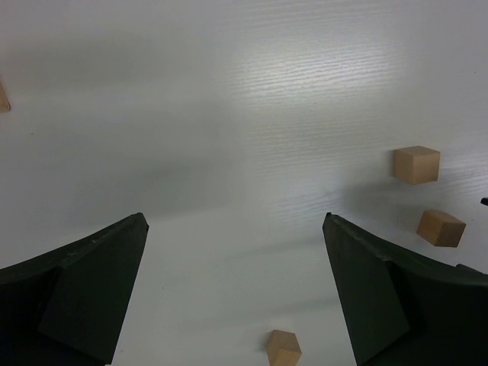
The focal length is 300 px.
If the camera image is displayed rotated a half-turn, which side, left or right, would the plain light tan wooden cube seen at (284, 350) be on relative to the small cube seen at (417, 163)?
right
If a laser pointer held at the plain light tan wooden cube seen at (284, 350) put its dot on the small cube seen at (417, 163), in which direction across the image was it shining, left or right?
right
